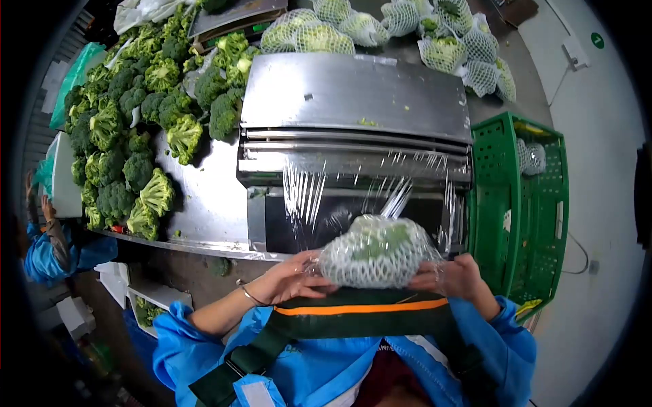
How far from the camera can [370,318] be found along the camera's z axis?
21.5 cm

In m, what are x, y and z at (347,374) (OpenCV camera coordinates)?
(0.013, 0.155, 0.134)

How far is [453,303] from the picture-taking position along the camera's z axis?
0.712 ft

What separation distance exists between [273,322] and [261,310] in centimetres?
7.6

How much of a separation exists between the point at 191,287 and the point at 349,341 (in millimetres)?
1846

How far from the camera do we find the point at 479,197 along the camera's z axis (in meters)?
0.482

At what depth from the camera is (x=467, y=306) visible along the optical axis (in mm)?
203

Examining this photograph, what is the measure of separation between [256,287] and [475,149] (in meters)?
0.612

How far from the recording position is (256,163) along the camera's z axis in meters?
0.379

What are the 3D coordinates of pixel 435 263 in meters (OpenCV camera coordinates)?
(0.156, 0.101, 0.280)

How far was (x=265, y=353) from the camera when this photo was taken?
0.161 m

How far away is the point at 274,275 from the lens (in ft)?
0.865

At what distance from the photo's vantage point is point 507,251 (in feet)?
1.196

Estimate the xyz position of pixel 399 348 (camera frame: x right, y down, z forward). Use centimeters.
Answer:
(6.8, 15.5, 16.6)

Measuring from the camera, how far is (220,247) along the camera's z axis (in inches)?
20.54
